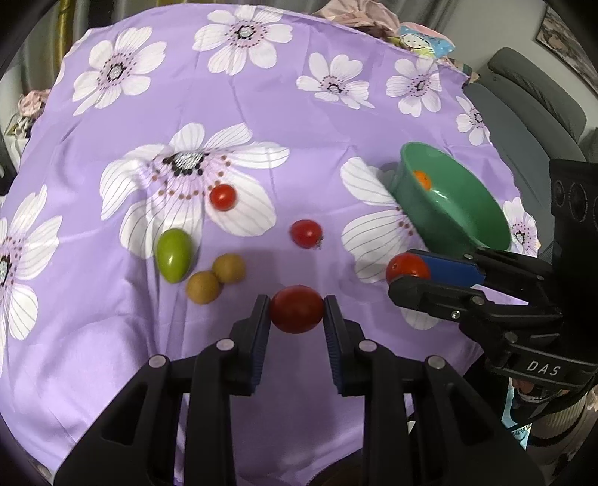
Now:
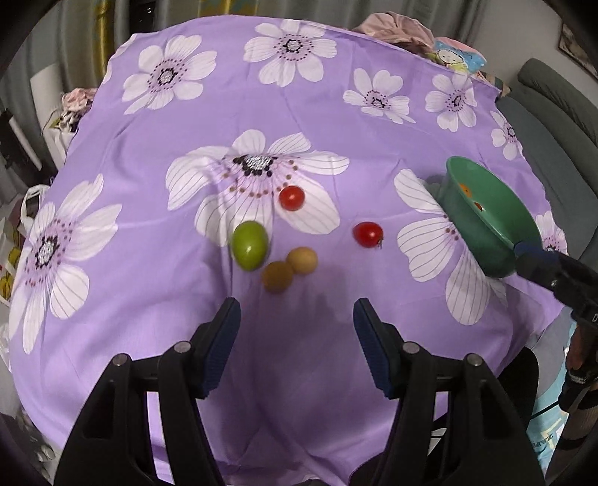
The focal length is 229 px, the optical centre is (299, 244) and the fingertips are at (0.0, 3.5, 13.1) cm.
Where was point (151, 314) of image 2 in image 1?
[86, 334]
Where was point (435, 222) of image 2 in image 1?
[386, 216]
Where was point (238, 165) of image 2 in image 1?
[167, 165]
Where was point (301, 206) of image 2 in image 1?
[233, 205]
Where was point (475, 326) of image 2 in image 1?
[433, 330]
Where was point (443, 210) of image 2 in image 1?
[396, 201]
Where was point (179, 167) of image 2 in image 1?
[111, 172]
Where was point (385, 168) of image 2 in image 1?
[333, 157]
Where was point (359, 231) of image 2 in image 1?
[296, 231]
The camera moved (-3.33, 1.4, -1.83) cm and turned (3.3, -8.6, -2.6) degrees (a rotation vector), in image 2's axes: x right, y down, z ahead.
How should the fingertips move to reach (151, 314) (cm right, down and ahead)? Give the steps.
In image 1: (86, 334)
Lens distortion: too large to triangulate
Estimated depth: about 13.7 cm
Right of the camera: about -10.8 cm
Down from the camera: about 5.1 cm
From the fingertips = (right, down, depth) - fingertips = (-10.8, 5.1, 13.7) - (0.0, 3.5, 13.1) = (-10.8, 1.6, 0.6) cm
Would closing now pinch that exact spot? no
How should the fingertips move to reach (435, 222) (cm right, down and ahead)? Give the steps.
In image 1: (386, 216)
Lens distortion: too large to triangulate
Estimated depth: about 24.4 cm
Right of the camera: about 16.6 cm
Down from the camera: about -2.7 cm
From the fingertips = (right, down, depth) - fingertips = (16.6, -2.7, 24.4) - (0.0, 3.5, 13.1) = (16.6, -6.2, 11.3) cm
Would closing now pinch that exact spot? no
